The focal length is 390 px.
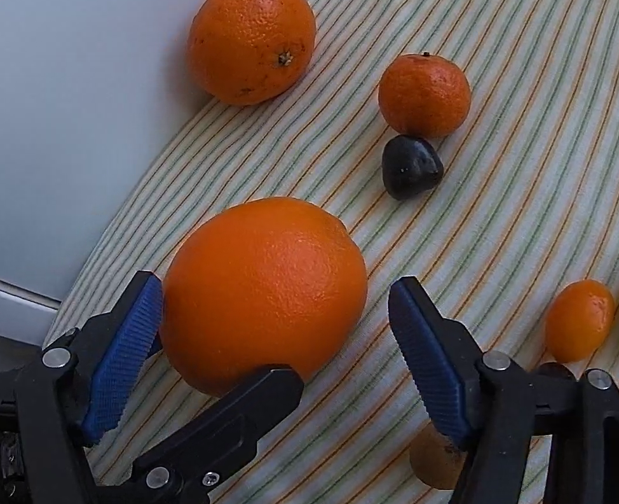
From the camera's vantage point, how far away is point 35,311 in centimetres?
22.0

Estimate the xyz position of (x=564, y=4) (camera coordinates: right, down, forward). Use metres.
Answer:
(0.137, -0.117, 0.139)

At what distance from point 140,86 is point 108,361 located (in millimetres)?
171

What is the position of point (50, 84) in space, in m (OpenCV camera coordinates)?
(-0.132, -0.081, 0.154)

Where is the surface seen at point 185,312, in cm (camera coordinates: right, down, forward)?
(-3.7, 1.9, 11.3)

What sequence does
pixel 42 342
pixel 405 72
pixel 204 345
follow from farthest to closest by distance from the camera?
1. pixel 42 342
2. pixel 405 72
3. pixel 204 345

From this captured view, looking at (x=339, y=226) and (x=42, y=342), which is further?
(x=42, y=342)

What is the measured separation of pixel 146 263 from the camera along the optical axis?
0.200 metres

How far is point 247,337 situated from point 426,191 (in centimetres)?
9.1

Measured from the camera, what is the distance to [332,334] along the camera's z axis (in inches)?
4.59

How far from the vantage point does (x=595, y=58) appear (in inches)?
5.02

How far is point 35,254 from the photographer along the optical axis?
20.7 centimetres

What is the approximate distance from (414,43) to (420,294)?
0.136 m

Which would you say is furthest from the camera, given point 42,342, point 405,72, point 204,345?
point 42,342

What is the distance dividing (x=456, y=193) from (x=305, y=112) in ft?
0.291

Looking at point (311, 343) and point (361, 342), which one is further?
point (361, 342)

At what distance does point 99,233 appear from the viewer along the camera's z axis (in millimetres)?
231

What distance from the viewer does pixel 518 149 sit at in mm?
138

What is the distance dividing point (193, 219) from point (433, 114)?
0.128 metres

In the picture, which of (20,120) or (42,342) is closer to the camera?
(20,120)

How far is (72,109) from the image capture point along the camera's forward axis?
17.1 centimetres

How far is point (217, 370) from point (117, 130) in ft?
0.521

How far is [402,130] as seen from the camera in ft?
0.478
